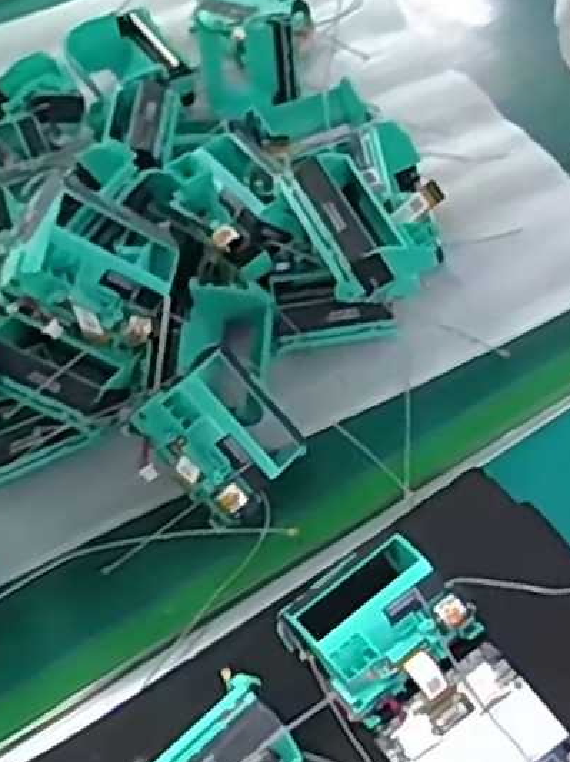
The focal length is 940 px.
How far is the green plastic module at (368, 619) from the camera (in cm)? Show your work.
Edges: (298, 660), (426, 558)
Actual size ≈ 7.1 cm
Size in the image = √((426 − 298)² + (660 − 558)²) = 164 px
Distance from the camera = focal length × actual size ÷ size in the image = 940 × 7.1 ÷ 164 = 40.7 cm
